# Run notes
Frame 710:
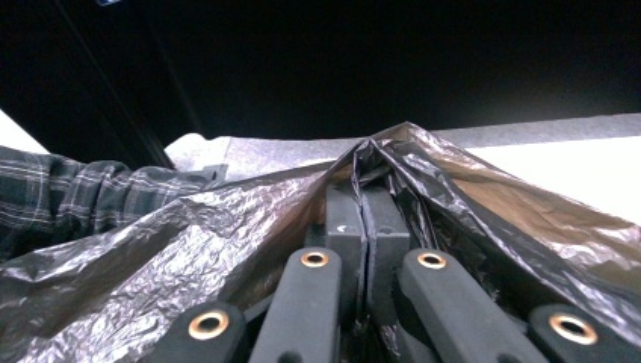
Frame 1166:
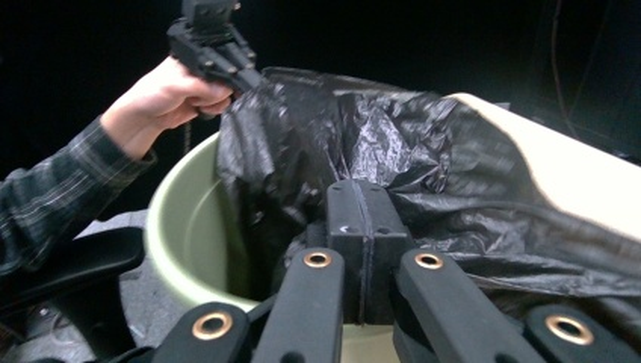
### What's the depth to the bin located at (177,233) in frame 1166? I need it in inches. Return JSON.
{"answer_in": 7.6}

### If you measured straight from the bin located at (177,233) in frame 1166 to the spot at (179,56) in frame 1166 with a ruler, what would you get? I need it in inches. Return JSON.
{"answer_in": 8.9}

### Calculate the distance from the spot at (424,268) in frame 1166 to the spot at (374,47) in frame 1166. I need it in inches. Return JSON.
{"answer_in": 52.6}

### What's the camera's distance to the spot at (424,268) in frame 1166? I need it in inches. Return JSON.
{"answer_in": 2.6}

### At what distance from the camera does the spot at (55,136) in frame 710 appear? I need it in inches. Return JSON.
{"answer_in": 41.0}

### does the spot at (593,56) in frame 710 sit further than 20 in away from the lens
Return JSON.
{"answer": true}

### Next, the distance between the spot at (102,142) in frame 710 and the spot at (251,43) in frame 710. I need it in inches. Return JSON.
{"answer_in": 24.9}

